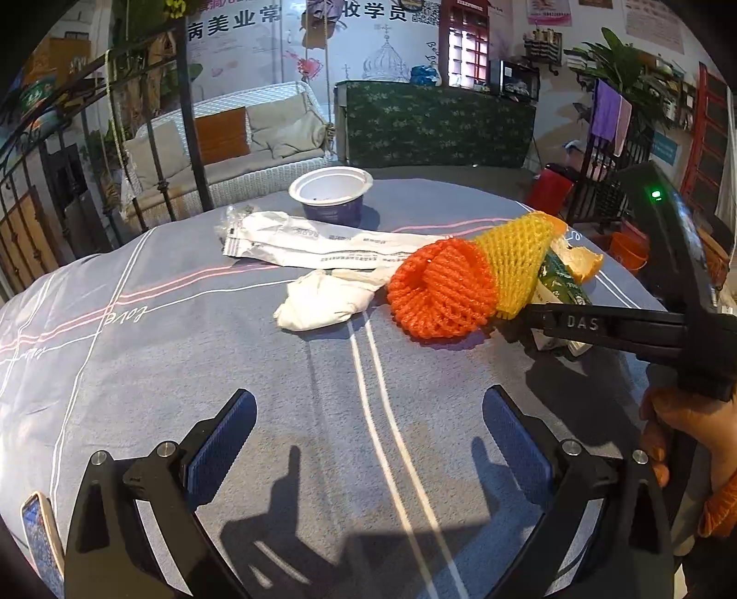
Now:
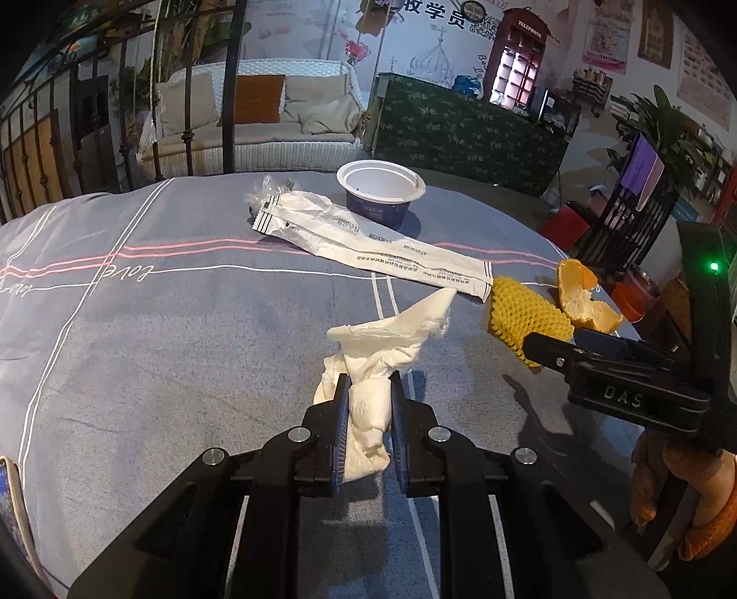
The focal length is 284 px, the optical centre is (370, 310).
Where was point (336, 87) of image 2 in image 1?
[296, 107]
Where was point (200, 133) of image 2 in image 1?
[175, 180]
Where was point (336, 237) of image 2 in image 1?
[298, 245]
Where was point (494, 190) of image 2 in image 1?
[474, 171]
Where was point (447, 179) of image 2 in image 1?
[424, 171]
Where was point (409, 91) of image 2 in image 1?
[369, 94]
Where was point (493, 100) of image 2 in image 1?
[452, 83]
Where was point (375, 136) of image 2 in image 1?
[347, 145]
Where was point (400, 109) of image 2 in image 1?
[364, 114]
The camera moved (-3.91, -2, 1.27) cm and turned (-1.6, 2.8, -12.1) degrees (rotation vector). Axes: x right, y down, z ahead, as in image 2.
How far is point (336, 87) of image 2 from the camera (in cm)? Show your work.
In image 1: (296, 107)
Lens distortion: too large to triangulate
Depth ≈ 122.0 cm
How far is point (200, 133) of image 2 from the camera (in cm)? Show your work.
In image 1: (175, 180)
Lens distortion: too large to triangulate
Depth ≈ 105.5 cm
